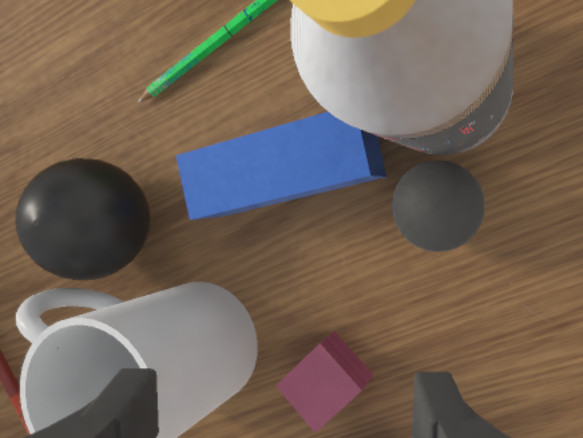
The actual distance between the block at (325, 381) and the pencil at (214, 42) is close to 0.190 m.
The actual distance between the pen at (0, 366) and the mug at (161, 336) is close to 0.191 m.
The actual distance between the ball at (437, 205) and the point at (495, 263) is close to 0.057 m.
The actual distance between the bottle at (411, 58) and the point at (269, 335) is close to 0.213 m.
